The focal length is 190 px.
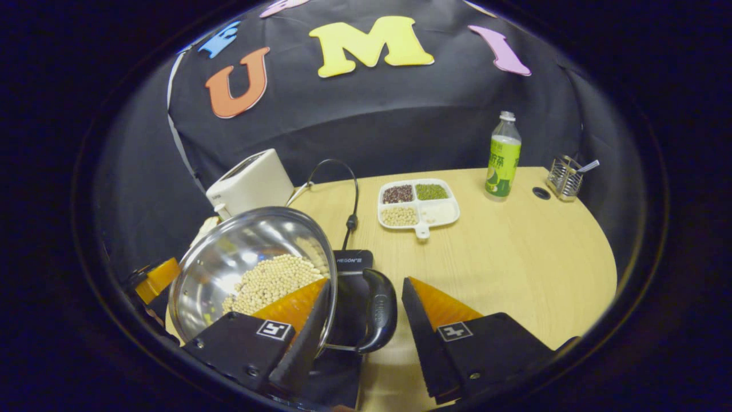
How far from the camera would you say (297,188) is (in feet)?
1.785

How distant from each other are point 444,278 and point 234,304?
0.998ft

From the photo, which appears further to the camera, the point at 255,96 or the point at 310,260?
the point at 255,96

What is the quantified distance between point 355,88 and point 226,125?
0.492 metres

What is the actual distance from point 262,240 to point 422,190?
333mm

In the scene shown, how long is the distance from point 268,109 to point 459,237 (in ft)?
2.188

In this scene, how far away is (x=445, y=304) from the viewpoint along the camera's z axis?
9.6cm

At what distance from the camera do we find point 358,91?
1.408ft

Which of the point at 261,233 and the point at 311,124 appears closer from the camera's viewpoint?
the point at 261,233

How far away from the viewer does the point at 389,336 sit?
9.2 centimetres

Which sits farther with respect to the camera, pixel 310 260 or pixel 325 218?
pixel 325 218

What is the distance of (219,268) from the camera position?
0.676 feet

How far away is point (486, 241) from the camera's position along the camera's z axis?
0.265 meters

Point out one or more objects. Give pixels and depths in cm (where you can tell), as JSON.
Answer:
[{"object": "wire holder", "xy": [565, 177]}, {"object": "green bottle", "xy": [502, 160], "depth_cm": 27.0}, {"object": "black cord", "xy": [352, 222]}, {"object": "white divided dish", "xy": [418, 205], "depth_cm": 35.5}, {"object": "dark induction cooktop", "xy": [349, 286]}]

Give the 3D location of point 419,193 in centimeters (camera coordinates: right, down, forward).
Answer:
(11.4, -4.2, 38.6)

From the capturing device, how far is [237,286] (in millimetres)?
194

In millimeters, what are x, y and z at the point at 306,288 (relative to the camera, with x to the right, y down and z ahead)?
(-46, 68, 125)

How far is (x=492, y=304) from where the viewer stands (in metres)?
0.176
